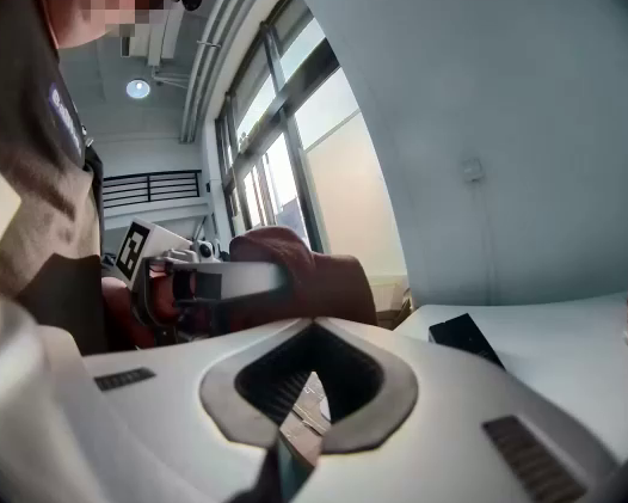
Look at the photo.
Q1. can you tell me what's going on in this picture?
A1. a gripper's pale jaws are in the foreground of a bright room, with a person in a dark top on the left and another device with a black and white square marker behind.

Q2. If you measured from the camera, how much farther would the surface at (189, 228) be than the surface at (211, 93)? Tell me briefly.
A2. Just about 1.34 m.

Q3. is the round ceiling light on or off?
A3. it's on

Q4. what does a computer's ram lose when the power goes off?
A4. the data stored in it

Q5. Work out how far the surface at (336, 308) is from the spot at (313, 270). Tell me briefly.
A5. It's about 0.03 m.

Q6. need distance the surface at (211, 93) to the surface at (336, 201)
Tell me briefly.
A6. About 3.47 m, straight-line.

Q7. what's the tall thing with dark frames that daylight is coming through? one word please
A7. window

